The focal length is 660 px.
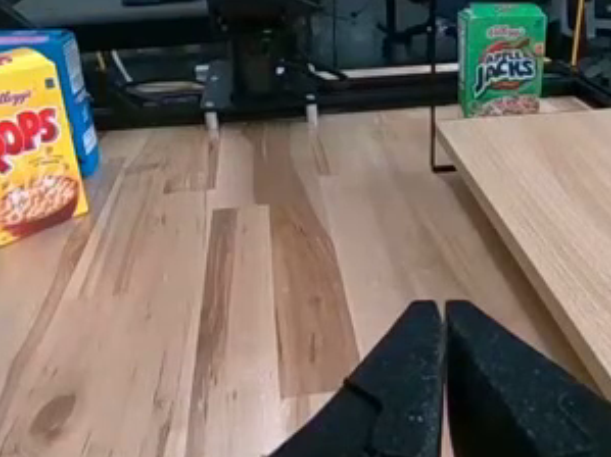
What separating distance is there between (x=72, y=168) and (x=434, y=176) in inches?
11.49

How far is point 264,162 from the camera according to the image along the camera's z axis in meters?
0.626

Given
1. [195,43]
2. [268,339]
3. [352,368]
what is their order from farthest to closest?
1. [195,43]
2. [268,339]
3. [352,368]

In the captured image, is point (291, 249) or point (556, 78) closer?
point (291, 249)

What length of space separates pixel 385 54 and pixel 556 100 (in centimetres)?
351.1

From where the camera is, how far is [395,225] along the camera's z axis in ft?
1.622

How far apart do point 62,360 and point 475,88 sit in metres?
0.427

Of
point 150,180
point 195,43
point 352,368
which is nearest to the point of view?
point 352,368

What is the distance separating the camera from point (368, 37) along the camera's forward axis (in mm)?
4111

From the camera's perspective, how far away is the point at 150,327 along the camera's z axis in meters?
0.405

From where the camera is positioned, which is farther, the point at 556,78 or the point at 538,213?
the point at 556,78

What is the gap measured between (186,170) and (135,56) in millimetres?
532

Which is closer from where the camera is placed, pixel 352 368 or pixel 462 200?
pixel 352 368

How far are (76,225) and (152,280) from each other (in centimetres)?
11.6

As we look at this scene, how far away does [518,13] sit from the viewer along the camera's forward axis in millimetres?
585

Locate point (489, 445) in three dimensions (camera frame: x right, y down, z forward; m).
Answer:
(0.021, 0.025, 0.075)

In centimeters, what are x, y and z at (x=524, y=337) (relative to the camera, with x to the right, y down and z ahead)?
(12.3, 6.1, 36.3)

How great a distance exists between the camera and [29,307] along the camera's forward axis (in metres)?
0.434

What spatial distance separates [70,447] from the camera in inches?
12.73

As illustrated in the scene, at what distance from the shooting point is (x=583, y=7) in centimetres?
242.1

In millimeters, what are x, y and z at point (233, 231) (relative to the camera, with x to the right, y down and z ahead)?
(-52, 2, 508)

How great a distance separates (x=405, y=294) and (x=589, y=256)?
4.54 inches

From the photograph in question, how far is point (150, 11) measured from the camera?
103.3 centimetres
